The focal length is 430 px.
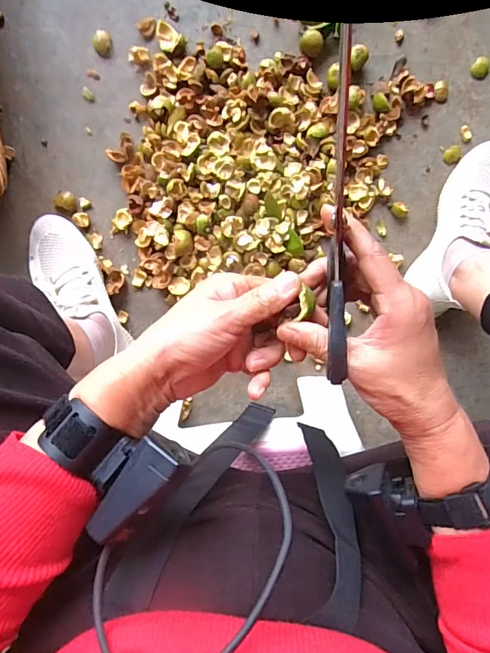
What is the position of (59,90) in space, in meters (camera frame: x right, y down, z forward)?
(-0.252, -0.321, 0.590)

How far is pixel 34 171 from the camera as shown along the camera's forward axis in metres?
0.607

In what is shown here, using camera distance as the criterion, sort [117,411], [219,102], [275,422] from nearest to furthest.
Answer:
[117,411] < [275,422] < [219,102]

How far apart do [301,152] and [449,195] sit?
0.709ft

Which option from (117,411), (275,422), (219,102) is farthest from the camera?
(219,102)

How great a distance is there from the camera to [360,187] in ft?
1.994

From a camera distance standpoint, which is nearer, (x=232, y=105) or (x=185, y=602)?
(x=185, y=602)

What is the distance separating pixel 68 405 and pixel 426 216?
552 mm

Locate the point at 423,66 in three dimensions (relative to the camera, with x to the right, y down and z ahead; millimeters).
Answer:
(242, -353, 589)

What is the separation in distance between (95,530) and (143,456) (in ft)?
0.171

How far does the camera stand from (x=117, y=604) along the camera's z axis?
281 millimetres

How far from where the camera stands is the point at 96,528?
0.262m

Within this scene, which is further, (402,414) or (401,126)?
(401,126)

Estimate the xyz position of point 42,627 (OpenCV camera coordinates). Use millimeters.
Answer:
(-144, 214, 309)

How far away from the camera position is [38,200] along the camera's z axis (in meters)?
0.616

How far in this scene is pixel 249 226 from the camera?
0.595 metres

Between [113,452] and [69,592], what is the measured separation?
0.420 ft

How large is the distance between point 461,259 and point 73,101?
55.1 centimetres

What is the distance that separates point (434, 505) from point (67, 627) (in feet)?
0.873

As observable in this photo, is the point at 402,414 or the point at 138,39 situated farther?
the point at 138,39

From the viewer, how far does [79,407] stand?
0.891 ft

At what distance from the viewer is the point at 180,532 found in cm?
30.7

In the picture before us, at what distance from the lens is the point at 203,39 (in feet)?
1.919
